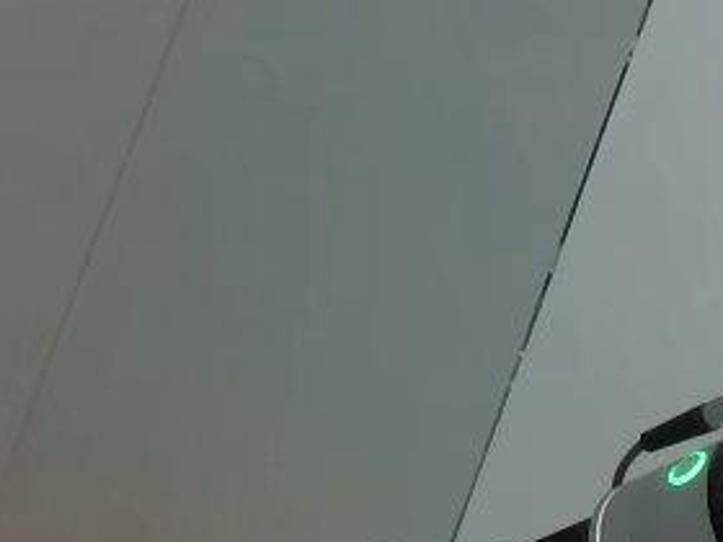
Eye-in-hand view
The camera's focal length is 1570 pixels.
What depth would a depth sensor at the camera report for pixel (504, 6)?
~86.6 cm.

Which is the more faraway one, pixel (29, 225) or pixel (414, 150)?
Pixel (414, 150).

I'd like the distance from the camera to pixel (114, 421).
~67.7 cm.

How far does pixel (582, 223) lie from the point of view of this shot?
~99.0 cm.

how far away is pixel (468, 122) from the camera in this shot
~86.4 cm.

